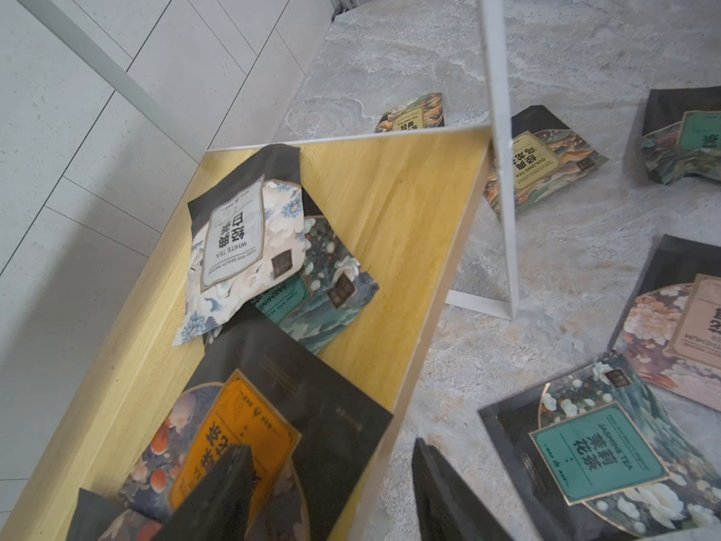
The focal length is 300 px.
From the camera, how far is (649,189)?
0.232 meters

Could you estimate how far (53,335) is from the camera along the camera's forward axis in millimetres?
336

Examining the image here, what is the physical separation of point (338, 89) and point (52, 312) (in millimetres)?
467

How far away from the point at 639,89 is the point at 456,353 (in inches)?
9.55

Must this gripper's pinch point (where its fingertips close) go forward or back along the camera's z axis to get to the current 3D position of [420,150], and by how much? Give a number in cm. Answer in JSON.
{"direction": "forward", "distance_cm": 2.7}

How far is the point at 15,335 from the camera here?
311 millimetres

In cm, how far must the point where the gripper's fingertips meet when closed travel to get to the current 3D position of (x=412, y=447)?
15.4

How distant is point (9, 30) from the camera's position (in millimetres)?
276

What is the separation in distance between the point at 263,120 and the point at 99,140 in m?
0.232

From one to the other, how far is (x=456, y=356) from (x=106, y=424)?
0.223 m

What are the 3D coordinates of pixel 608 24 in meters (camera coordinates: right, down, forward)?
(0.220, -0.206, 0.302)

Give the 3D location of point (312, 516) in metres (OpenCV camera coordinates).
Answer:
(-0.013, 0.061, 0.077)

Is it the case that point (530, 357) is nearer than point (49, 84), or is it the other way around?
point (530, 357)

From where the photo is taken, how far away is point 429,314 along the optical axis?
0.302ft

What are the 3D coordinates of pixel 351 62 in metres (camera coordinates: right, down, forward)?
(-0.016, -0.296, 0.476)

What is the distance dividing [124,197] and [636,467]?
53.2 cm

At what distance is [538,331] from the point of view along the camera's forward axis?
22.2 centimetres

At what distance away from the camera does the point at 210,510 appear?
6.2 centimetres

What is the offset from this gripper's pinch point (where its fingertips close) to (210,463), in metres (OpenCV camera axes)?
(-0.042, 0.006, 0.003)

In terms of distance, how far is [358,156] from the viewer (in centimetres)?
13.6

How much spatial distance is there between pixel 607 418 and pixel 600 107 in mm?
228

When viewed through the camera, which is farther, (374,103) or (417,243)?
(374,103)

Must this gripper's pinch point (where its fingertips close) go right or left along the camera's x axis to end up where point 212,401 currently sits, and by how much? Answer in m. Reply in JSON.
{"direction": "left", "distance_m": 0.046}

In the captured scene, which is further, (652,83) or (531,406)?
(652,83)

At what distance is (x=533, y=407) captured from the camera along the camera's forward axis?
0.204m

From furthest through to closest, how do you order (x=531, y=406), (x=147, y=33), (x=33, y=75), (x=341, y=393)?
(x=147, y=33) > (x=33, y=75) > (x=531, y=406) > (x=341, y=393)

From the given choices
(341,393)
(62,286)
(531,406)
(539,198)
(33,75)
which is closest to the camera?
(341,393)
